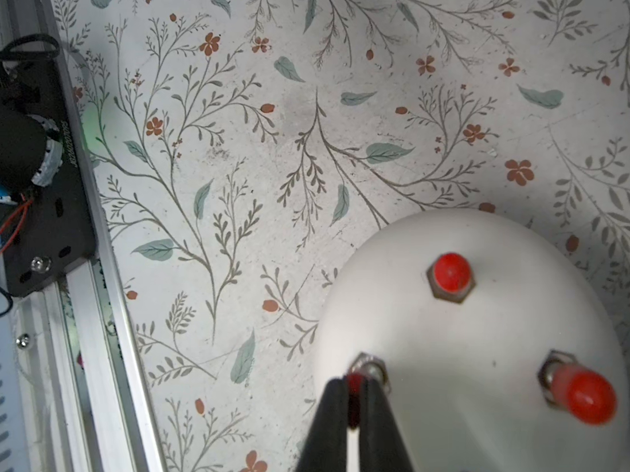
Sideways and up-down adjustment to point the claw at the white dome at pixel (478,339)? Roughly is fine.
34 mm to the right, then 0 mm up

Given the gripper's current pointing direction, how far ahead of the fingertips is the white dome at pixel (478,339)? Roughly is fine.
18 mm

